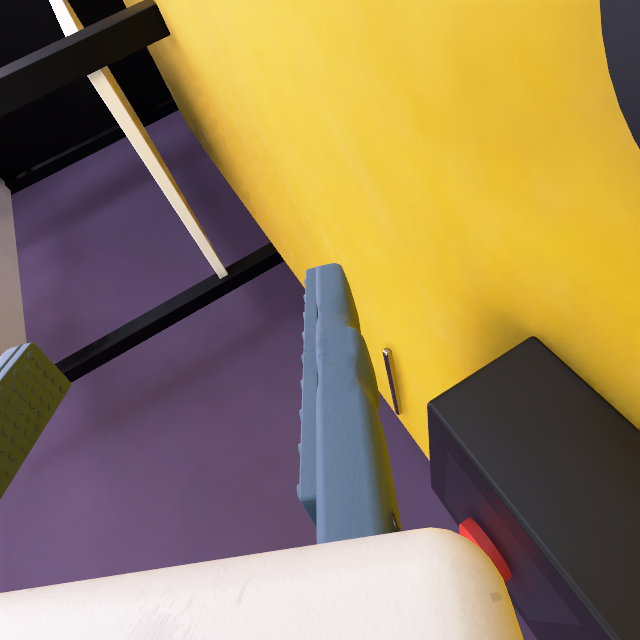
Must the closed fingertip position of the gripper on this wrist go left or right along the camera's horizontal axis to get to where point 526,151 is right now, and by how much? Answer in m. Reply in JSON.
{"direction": "right", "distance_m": 0.058}

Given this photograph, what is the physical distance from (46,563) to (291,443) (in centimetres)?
54.7

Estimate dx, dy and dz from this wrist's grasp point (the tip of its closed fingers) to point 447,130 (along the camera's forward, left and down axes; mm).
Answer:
(7, -45, -56)

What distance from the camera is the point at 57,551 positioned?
2.868 feet

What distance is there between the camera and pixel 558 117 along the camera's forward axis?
10.2 centimetres

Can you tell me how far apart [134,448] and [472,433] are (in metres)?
0.98

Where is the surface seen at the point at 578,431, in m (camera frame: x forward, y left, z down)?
(0.139, -0.084, 0.036)

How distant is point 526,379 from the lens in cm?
15.3

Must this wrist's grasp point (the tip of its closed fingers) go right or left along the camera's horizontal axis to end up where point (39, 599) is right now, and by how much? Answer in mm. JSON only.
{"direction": "left", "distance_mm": 36}

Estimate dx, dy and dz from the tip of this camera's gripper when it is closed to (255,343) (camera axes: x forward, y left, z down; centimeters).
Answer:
(91.6, 15.6, 6.5)

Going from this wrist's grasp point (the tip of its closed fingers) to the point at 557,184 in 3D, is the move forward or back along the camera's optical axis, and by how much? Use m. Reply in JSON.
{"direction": "back", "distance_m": 0.023}

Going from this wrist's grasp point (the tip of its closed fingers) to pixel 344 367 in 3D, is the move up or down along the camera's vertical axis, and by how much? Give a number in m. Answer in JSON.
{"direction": "down", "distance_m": 0.017}

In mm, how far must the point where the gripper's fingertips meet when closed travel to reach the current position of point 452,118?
73

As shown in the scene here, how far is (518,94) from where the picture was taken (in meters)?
0.11

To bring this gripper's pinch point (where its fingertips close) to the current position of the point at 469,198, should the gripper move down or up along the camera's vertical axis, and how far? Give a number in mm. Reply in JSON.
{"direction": "up", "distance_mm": 36}

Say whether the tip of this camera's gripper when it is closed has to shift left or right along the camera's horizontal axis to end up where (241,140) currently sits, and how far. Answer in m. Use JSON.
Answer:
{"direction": "left", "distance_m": 0.091}

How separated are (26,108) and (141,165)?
42.6 centimetres

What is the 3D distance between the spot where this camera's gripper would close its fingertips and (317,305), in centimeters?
2.4

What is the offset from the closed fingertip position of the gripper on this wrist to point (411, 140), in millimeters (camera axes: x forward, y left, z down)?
(31, -38, -63)

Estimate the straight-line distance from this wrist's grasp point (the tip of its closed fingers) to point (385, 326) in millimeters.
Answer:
233
